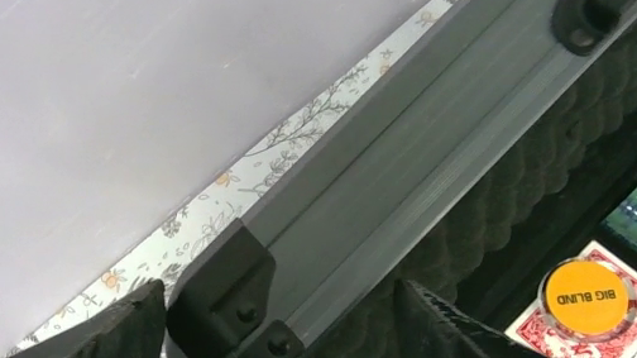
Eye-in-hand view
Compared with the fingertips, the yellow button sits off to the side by 198 mm right.
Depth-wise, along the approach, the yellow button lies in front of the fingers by 93 mm.
